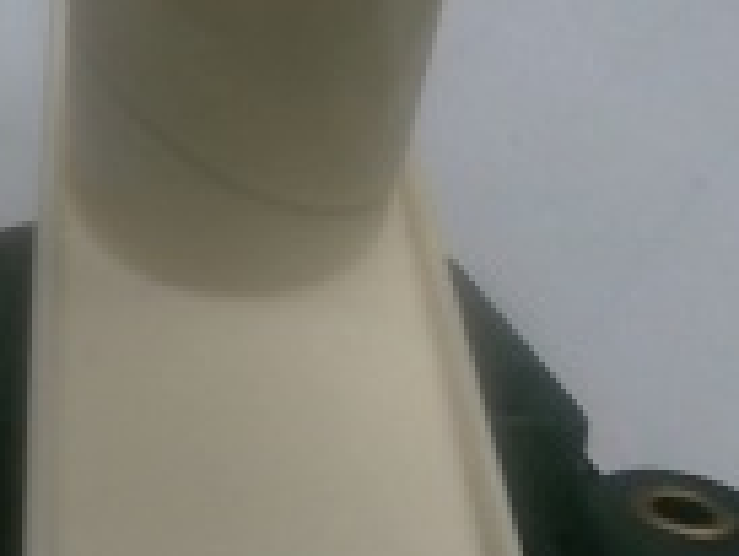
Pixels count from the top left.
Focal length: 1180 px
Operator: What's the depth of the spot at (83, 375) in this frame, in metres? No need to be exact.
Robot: Roughly 0.08 m from the viewpoint.
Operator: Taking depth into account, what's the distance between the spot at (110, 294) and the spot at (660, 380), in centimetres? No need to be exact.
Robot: ~15 cm
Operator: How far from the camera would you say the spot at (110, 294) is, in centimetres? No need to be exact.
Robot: I'd estimate 9 cm.
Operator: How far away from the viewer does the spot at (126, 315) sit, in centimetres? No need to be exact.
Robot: I'd estimate 8 cm.
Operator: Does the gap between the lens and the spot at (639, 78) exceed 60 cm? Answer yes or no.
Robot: no
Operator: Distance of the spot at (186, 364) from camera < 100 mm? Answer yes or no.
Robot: yes
